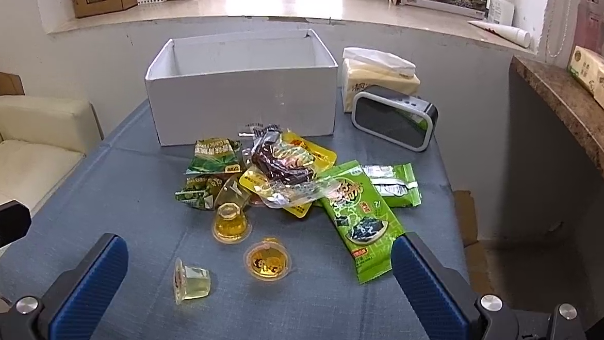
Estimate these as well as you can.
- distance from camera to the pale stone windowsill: 0.818 m
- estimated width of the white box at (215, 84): 0.283 m
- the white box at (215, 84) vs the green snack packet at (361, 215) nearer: the green snack packet
